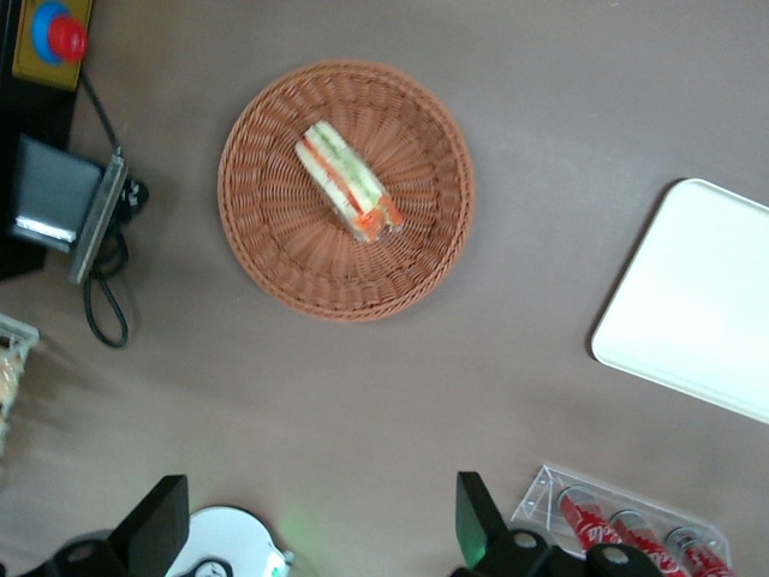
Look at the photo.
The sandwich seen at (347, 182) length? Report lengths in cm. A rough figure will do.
about 14 cm
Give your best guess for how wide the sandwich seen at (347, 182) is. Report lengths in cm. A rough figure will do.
about 5 cm
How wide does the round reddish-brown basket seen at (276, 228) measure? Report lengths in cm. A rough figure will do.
about 29 cm
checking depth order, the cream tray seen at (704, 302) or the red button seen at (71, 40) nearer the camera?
the red button
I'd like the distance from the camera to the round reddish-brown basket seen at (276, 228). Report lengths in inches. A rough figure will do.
about 23 in
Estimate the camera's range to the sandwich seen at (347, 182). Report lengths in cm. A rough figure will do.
about 48 cm
